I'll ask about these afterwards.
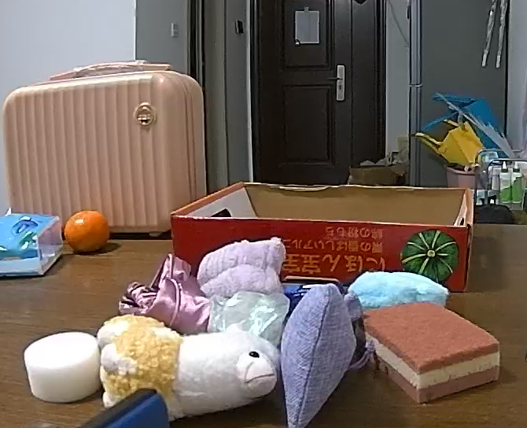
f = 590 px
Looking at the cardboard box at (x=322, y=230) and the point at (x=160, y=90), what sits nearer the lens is the cardboard box at (x=322, y=230).
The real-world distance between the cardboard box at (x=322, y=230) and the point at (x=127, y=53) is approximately 2.7 meters.
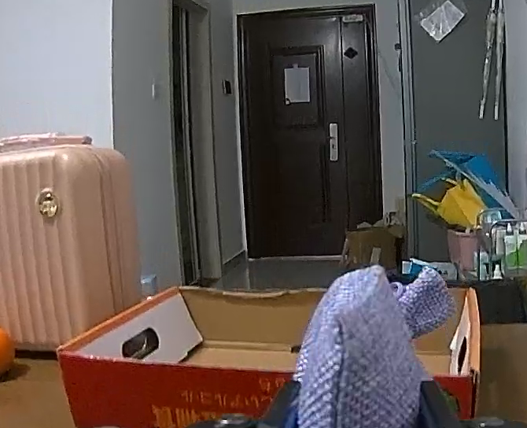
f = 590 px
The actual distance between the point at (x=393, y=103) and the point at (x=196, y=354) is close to 4.4 meters.
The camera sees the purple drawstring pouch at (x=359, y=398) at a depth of 0.1 meters.
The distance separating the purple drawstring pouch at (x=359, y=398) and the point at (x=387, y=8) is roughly 5.0 meters.
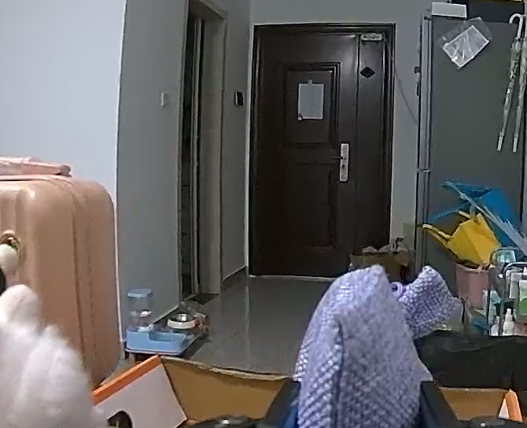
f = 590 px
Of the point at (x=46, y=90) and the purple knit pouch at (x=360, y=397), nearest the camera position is the purple knit pouch at (x=360, y=397).
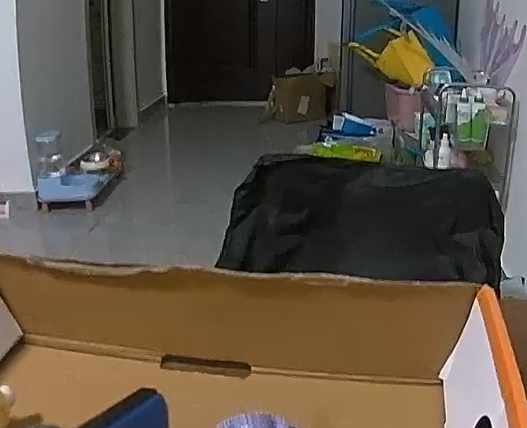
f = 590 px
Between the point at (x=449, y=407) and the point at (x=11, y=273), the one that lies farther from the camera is the point at (x=11, y=273).
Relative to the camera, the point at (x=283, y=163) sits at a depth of 1.1 meters.
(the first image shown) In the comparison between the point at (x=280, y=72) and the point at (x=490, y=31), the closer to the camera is the point at (x=490, y=31).
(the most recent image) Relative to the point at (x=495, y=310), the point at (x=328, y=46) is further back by 4.2 meters.
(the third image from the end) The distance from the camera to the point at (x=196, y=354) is 0.6 meters.
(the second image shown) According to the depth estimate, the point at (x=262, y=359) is 0.6 meters from the camera.
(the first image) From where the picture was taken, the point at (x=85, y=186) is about 0.9 meters away.
